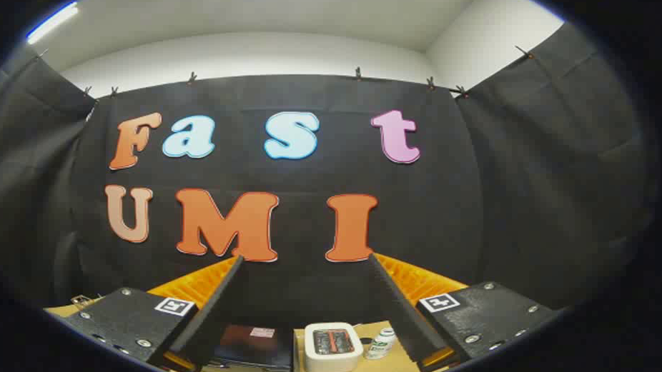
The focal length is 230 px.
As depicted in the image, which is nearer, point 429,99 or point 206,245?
point 206,245

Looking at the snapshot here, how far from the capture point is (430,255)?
3.053 feet

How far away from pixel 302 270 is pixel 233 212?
14.65 inches

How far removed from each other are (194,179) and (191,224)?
0.217 metres

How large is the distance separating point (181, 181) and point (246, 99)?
1.707 ft

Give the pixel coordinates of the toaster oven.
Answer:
(255,353)

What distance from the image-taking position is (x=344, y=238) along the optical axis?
89.2 centimetres

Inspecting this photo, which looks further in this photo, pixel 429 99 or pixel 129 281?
pixel 429 99

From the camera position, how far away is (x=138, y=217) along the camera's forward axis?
0.790m

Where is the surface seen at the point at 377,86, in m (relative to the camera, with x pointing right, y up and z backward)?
(0.250, 0.572, -1.077)

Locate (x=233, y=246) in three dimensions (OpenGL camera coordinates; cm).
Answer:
(-37.0, -27.4, -82.2)

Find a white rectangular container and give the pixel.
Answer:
[334,346]

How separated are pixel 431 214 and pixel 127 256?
4.666 feet

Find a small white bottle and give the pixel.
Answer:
(380, 343)

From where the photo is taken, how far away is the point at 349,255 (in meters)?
0.879

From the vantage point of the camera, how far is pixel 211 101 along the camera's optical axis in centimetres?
93.7

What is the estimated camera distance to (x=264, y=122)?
3.104ft

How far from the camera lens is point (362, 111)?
1.025 m

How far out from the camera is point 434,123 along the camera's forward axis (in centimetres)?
108.5
